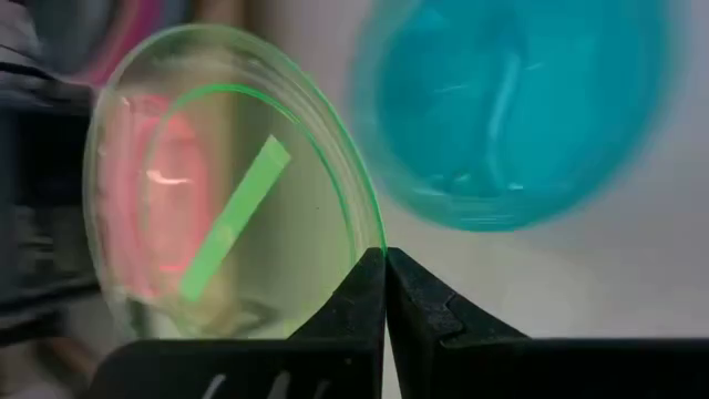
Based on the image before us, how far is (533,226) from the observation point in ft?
0.606

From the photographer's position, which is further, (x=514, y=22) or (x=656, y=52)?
(x=514, y=22)

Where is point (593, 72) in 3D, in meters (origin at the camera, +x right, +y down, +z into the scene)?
(0.111, -0.061, 0.167)

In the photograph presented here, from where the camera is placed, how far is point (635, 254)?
0.533ft

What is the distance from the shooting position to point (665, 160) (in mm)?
155

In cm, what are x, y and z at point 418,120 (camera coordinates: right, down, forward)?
(3.7, -5.0, 21.6)

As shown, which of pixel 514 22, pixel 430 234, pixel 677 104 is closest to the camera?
pixel 677 104

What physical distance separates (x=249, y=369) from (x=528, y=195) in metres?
0.181

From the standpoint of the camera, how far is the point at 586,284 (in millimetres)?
174

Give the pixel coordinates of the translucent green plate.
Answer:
(232, 190)

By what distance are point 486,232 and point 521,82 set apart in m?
0.081

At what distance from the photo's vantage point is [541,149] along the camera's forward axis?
181mm

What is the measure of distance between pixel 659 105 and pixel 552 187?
2.14 inches

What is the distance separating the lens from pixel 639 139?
0.519 ft

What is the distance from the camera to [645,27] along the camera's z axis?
15.6cm

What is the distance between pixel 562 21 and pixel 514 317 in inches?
6.01

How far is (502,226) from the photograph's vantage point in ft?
0.636

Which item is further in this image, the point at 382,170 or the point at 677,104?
the point at 382,170
